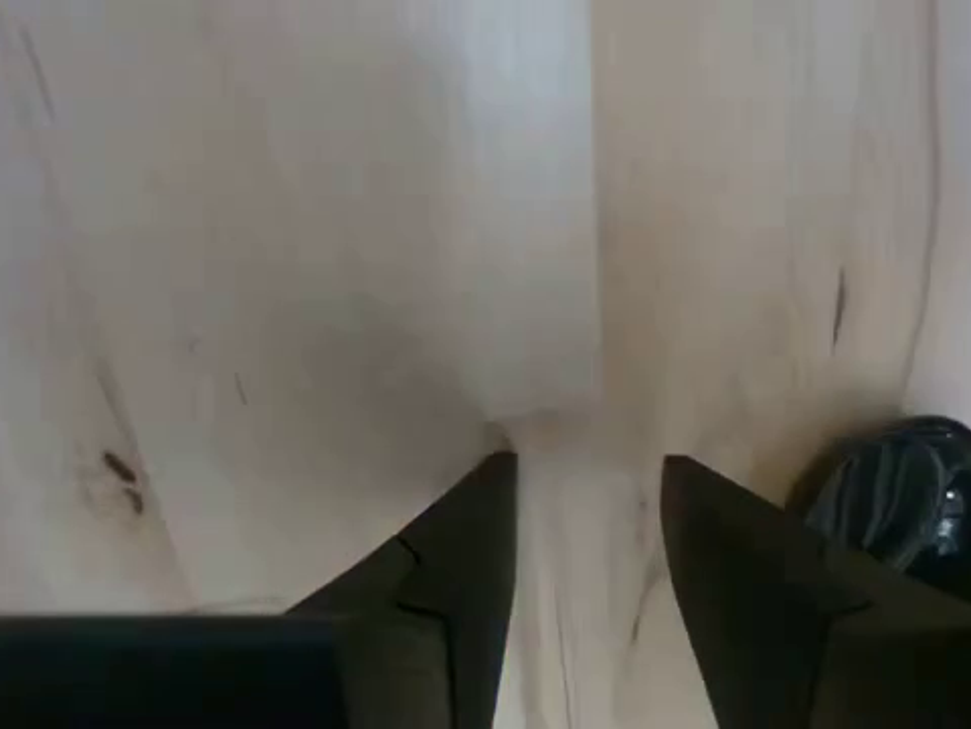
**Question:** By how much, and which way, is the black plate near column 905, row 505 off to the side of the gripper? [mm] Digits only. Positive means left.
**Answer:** -56

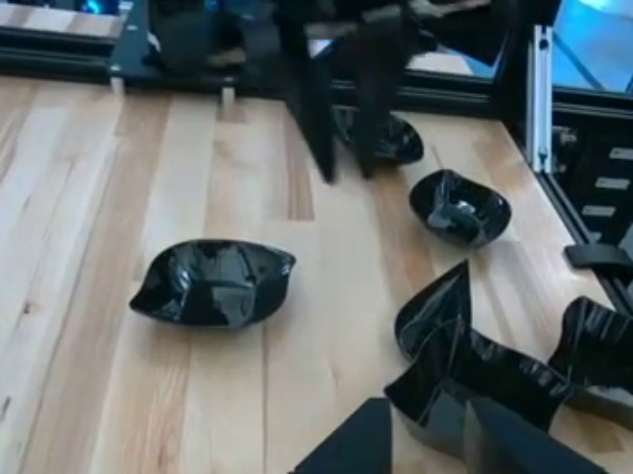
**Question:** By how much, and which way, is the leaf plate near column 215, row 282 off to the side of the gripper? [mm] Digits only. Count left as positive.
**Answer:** 114

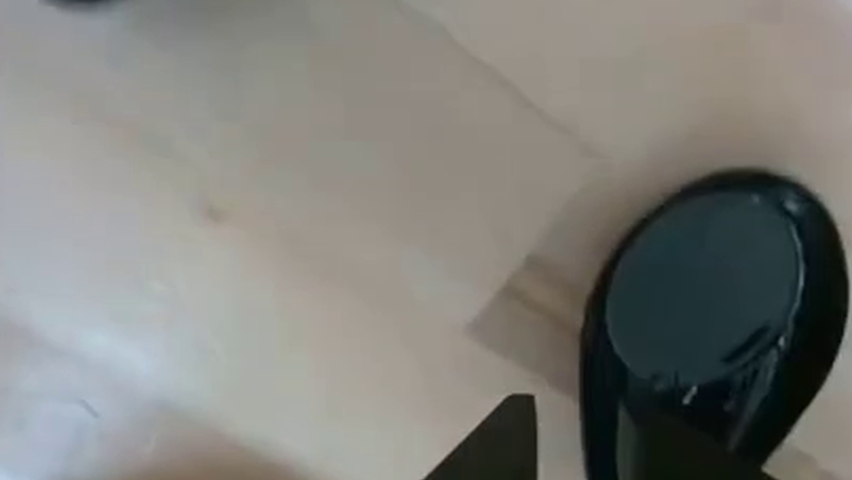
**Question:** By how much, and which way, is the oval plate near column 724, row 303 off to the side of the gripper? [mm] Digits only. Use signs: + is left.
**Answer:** -28

